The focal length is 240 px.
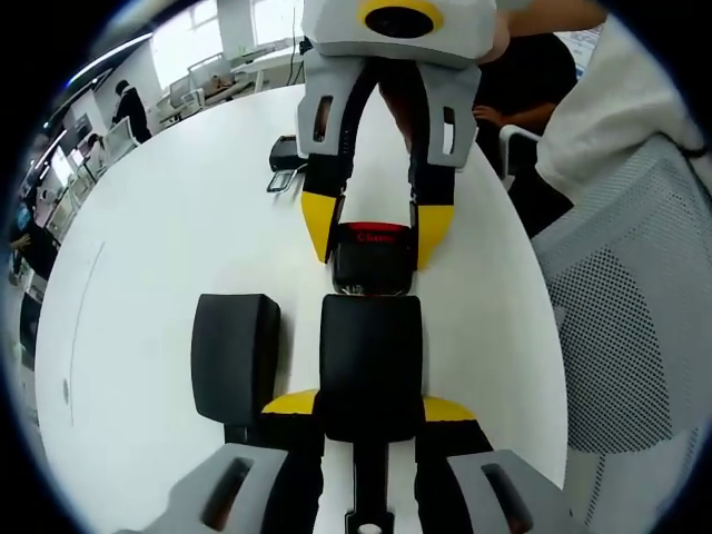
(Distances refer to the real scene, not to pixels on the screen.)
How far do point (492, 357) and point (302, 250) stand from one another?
153 mm

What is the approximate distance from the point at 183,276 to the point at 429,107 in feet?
0.700

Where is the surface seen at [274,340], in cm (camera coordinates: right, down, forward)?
(-5.2, 3.3, 12.8)

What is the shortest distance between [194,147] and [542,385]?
50.7cm

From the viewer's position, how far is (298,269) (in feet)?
0.523

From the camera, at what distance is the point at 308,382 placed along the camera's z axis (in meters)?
0.127

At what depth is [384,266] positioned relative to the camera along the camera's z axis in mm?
137

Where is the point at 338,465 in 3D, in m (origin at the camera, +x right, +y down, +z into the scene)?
(-0.014, 0.104, 0.105)

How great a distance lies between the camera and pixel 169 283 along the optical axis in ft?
0.496

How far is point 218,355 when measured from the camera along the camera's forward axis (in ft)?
0.350

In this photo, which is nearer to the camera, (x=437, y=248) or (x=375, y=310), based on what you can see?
(x=375, y=310)

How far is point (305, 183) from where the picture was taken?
12.3 centimetres

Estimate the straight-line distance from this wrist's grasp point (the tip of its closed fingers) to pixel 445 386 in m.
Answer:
0.048

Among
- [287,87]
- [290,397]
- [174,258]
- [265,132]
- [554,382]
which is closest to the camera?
[290,397]

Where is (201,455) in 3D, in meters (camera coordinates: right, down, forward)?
(-0.108, 0.115, 0.097)

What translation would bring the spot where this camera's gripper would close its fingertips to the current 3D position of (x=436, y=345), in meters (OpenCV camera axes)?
(0.042, -0.020, 0.023)

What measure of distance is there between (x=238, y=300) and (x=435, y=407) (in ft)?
0.371

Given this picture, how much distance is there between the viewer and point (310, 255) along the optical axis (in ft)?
0.540

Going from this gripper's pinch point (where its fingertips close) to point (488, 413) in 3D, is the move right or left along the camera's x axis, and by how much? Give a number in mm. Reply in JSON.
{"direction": "right", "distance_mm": 76}

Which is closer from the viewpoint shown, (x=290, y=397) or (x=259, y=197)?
(x=290, y=397)

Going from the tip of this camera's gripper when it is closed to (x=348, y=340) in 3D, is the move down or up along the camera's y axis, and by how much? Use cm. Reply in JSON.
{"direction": "up", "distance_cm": 3.3}

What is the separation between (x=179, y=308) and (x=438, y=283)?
197 millimetres

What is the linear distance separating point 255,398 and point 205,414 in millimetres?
37

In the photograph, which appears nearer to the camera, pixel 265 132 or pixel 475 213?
pixel 475 213

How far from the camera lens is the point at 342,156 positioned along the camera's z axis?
11.5cm

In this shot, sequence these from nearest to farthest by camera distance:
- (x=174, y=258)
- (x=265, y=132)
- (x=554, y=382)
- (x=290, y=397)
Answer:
1. (x=290, y=397)
2. (x=554, y=382)
3. (x=174, y=258)
4. (x=265, y=132)

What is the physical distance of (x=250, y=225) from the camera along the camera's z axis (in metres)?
0.177
